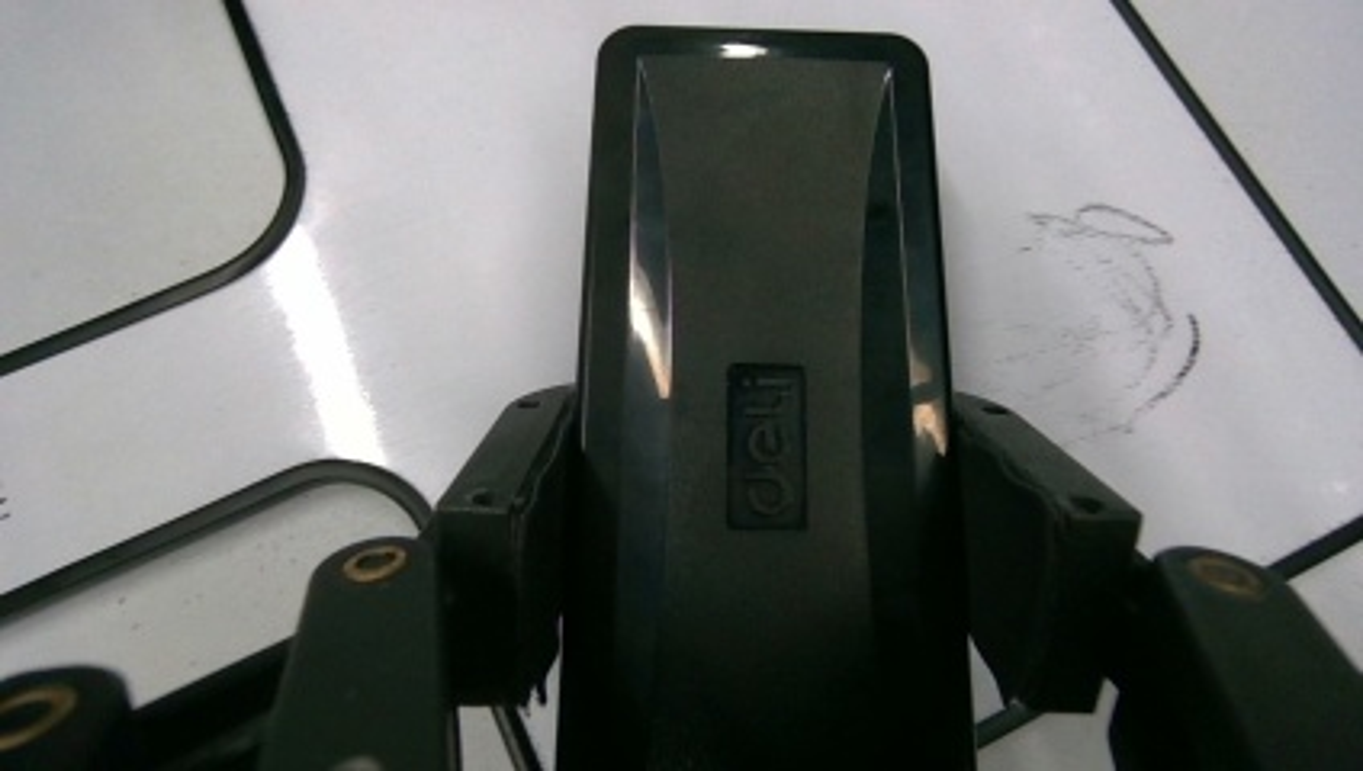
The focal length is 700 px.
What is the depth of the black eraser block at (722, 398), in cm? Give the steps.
True size ≈ 4.1 cm
Endpoints: (580, 398), (946, 398)
Size in pixels = 946 - 580 = 366 px
Distance from the camera = focal length * true size / size in pixels = 700 * 4.1 / 366 = 7.8 cm
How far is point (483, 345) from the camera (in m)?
0.122
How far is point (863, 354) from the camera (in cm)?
8.0
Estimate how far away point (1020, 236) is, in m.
0.129
